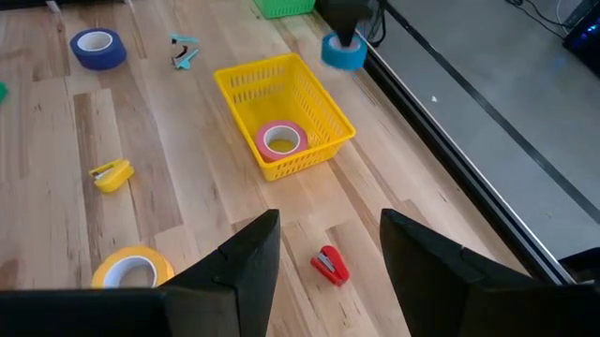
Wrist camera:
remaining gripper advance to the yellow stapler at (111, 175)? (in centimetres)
19.8 cm ahead.

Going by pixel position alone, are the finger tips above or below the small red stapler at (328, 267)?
The finger tips appear above the small red stapler at (328, 267) in the picture.

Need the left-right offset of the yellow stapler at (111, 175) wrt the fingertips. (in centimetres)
21.4 cm left, more or less.

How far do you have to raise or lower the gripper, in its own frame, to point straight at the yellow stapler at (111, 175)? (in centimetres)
The up/down offset of the yellow stapler at (111, 175) from the tool axis, in the gripper frame, is 6.2 cm down.

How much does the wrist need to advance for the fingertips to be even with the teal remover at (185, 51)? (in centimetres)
The teal remover at (185, 51) is 39.0 cm ahead.

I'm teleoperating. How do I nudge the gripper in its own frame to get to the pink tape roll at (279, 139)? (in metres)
The TCP reaches the pink tape roll at (279, 139) after a tool-frame translation of 0.042 m left, 0.043 m down and 0.271 m forward.

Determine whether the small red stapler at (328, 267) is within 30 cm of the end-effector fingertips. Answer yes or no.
Yes

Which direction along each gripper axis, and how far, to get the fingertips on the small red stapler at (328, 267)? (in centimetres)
You'd move 1.2 cm right, 13.8 cm down and 14.8 cm forward.

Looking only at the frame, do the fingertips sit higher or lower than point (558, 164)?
The fingertips are lower in the frame.

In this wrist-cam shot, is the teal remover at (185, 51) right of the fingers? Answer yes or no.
No

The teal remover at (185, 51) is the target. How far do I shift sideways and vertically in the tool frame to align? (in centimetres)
Aligning the claw with the teal remover at (185, 51) in the gripper frame takes 19.0 cm left and 6.2 cm up.

